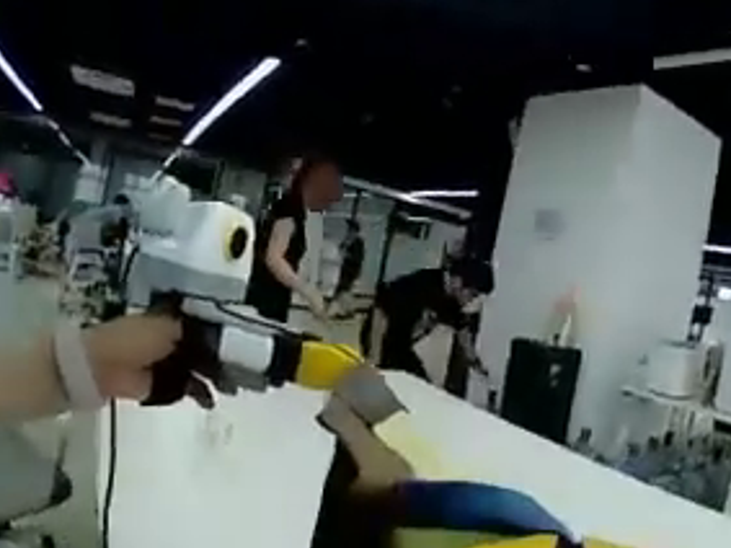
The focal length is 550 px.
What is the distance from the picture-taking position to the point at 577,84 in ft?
11.11

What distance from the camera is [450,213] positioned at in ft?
18.25

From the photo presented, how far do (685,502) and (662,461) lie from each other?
5.810 ft

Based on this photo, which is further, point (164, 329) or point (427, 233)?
point (427, 233)

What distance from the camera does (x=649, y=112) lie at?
2707 mm

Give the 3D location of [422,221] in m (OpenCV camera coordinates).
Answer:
(0.597, -0.556, 5.759)

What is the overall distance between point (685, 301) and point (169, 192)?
3368 mm

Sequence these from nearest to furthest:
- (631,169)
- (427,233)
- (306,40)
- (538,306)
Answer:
(631,169), (538,306), (306,40), (427,233)

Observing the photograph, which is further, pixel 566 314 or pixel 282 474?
pixel 566 314

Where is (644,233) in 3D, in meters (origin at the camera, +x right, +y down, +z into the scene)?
(1.551, -0.232, 2.767)

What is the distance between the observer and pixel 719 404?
2082 mm

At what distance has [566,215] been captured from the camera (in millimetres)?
3008

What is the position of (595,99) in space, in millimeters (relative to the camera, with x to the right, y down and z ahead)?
(1344, -1083, 2985)

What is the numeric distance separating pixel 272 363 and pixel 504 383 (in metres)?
2.75

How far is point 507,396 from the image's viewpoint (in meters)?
2.87

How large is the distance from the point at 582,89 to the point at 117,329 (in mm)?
3433

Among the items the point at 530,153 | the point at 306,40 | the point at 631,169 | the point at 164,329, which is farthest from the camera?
the point at 306,40

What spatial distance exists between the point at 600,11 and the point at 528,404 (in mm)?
2237

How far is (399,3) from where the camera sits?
10.591 ft

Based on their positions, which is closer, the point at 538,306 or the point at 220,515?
the point at 220,515

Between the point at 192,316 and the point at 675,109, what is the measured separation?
3.28 meters

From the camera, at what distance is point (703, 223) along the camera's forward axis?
9.855ft

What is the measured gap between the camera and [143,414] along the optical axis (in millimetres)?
1084
